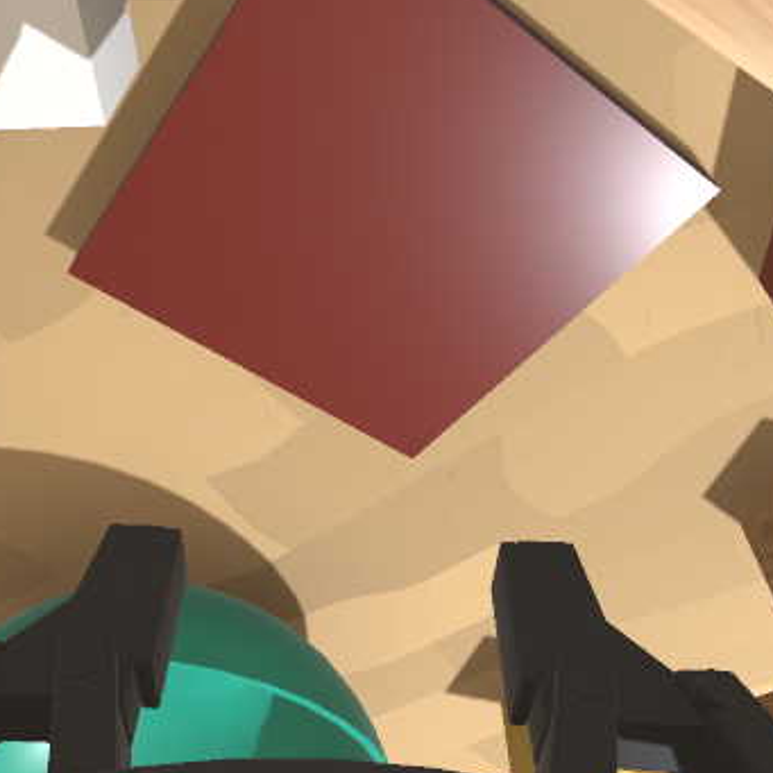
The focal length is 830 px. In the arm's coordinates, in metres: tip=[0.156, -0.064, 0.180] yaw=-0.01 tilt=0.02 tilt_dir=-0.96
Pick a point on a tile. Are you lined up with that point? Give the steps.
Tile: pixel (384, 182)
Spot straight below the gripper: (345, 253)
Gap right in the picture ≈ 0.008 m
Gap up in the picture ≈ 0.018 m
Picture right, in the arm's axes = (cos(yaw), sin(yaw)) = (cos(-0.01), sin(-0.01)) = (1.000, -0.010)
Picture up, in the arm's axes = (-sin(yaw), cos(yaw)) = (0.010, 1.000)
Move = gap right × picture right + gap up × picture up = 0.008 × (1.000, -0.010) + 0.018 × (0.010, 1.000) = (0.008, 0.018) m
Goal = tip + move = (0.156, -0.064) + (0.008, 0.018) = (0.164, -0.046) m
Length of the move = √(0.008² + 0.018²) = 0.01970 m
Lined up (within 0.02 m)? 0.01970 < 0.02, so yes
